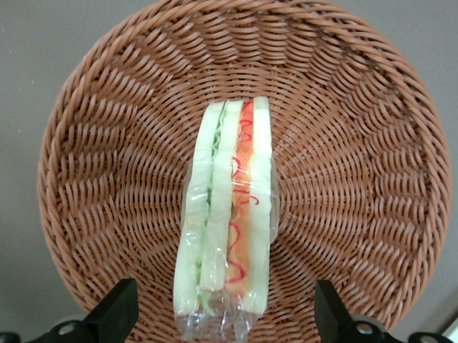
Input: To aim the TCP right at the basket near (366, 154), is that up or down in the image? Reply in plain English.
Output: Looks like up.
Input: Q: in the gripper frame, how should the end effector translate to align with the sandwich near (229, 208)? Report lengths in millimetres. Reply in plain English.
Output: I'd say 0 millimetres to the right and 39 millimetres up.
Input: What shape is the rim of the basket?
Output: Round, like a circle
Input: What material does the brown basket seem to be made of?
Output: The basket seems to be made of woven wicker.
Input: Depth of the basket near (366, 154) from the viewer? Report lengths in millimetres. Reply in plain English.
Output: I'd estimate 249 millimetres.
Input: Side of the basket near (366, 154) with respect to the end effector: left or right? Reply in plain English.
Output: Right, no doubt.
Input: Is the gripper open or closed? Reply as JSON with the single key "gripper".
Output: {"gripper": "open"}
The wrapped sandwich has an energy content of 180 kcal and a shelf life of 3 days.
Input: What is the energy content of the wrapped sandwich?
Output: 180 kcal
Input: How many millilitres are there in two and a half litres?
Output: There are 2,500 millilitres in two and a half litres.
